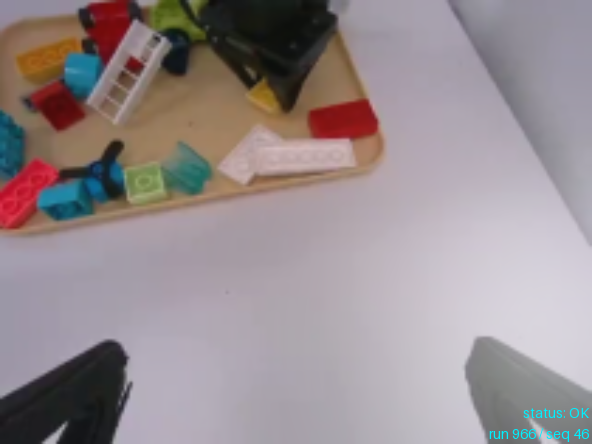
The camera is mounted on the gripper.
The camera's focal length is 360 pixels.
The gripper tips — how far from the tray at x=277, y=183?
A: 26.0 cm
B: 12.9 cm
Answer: A: 26.0 cm
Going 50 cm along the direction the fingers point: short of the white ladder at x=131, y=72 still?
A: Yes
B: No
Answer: B: No
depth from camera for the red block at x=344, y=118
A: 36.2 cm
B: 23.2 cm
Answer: A: 36.2 cm
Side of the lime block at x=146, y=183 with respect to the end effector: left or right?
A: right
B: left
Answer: B: left
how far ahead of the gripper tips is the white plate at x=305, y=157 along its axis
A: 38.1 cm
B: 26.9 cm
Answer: B: 26.9 cm
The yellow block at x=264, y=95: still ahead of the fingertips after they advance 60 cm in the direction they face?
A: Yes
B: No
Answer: B: No
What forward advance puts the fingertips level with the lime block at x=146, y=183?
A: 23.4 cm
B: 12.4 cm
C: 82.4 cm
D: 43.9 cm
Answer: A: 23.4 cm
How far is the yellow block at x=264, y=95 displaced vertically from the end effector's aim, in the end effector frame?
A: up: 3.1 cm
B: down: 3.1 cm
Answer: A: up: 3.1 cm
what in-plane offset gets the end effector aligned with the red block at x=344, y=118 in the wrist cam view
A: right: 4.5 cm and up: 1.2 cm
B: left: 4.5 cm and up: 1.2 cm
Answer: A: right: 4.5 cm and up: 1.2 cm
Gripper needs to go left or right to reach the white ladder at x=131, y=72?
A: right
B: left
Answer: B: left
